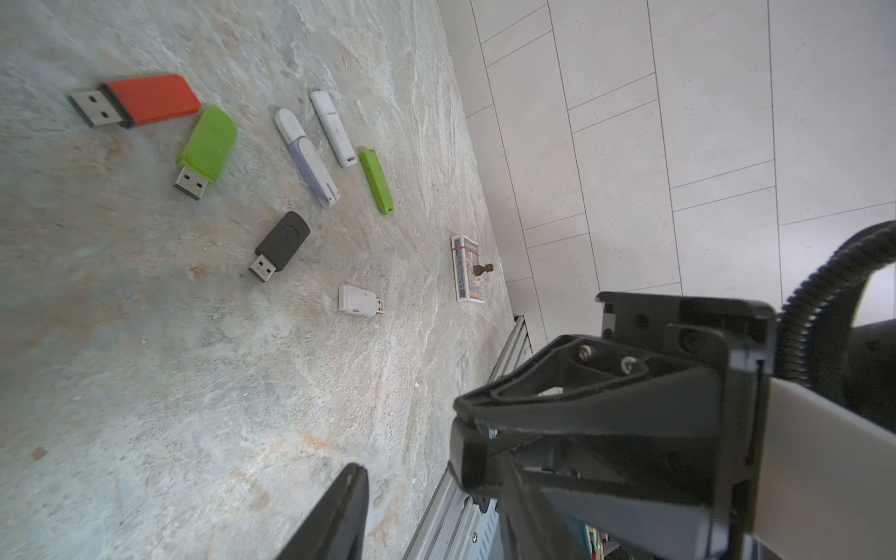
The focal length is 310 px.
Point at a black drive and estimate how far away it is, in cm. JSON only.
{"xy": [281, 245], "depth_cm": 19.9}
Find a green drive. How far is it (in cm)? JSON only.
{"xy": [206, 147], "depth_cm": 16.7}
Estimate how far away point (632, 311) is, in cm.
13.7
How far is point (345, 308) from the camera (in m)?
0.238
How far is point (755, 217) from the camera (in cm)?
49.8
